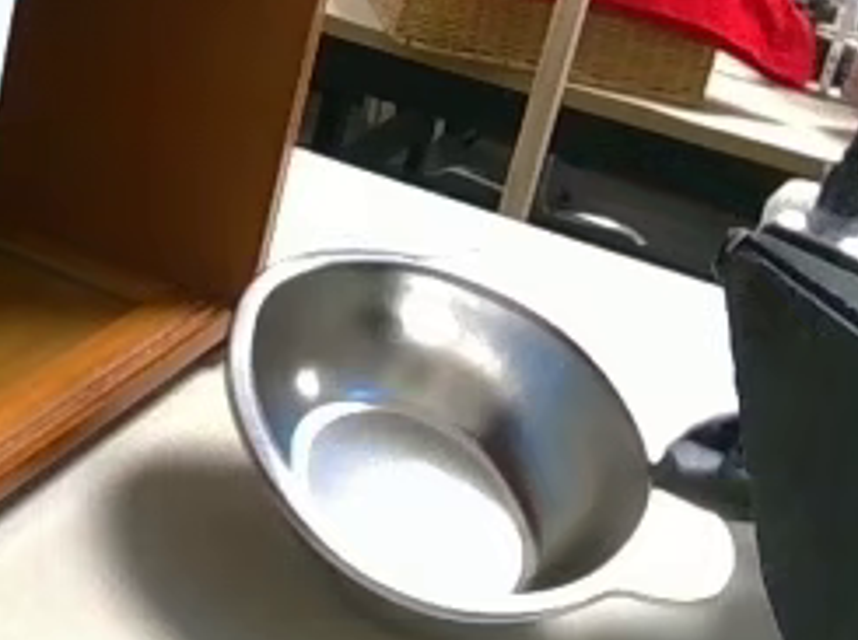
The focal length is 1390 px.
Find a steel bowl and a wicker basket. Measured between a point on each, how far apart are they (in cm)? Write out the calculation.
Steel bowl: at (439, 438), depth ≈ 46.2 cm
Wicker basket: at (439, 8), depth ≈ 115.8 cm
Difference in the image plane ≈ 22.1 cm
Depth difference = 115.8 − 46.2 = 69.6 cm
Straight-line distance = √(difference in the image plane² + depth difference²) = √(22.1² + 69.6²) = 73.0 cm
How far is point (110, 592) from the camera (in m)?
0.376
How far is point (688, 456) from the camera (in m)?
0.407
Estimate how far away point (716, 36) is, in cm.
111.5
